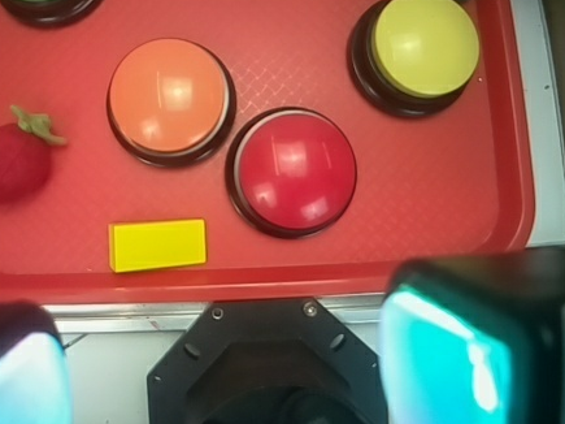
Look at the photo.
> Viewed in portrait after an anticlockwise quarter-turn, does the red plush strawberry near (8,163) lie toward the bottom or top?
bottom
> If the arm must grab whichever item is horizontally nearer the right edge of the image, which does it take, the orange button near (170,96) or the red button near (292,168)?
the red button
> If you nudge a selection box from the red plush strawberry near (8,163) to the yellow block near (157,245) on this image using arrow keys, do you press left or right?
right
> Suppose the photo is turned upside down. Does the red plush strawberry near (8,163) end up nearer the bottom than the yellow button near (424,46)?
no
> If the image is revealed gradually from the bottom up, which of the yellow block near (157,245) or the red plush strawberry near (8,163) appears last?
the red plush strawberry
